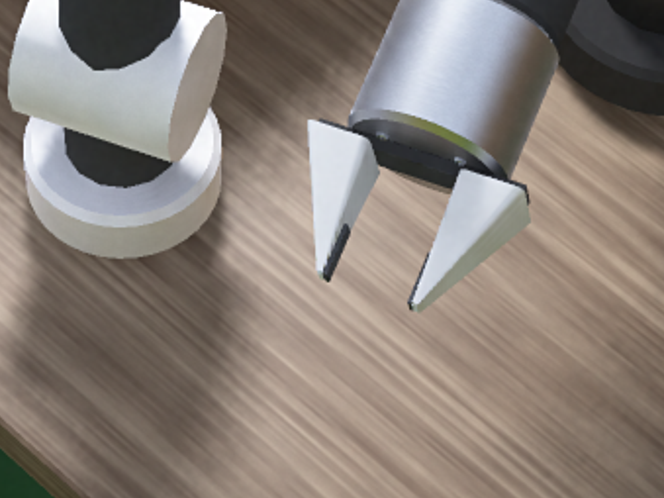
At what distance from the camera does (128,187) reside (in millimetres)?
1292

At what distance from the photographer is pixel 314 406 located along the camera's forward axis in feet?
4.17

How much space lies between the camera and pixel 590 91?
1371 mm

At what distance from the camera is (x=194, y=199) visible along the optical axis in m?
1.29

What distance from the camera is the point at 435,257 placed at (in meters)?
1.08

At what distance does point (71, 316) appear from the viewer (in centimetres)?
129.3

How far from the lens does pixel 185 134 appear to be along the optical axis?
49.40 inches

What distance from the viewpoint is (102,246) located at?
129.9cm

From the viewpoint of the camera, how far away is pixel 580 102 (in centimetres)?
137.3
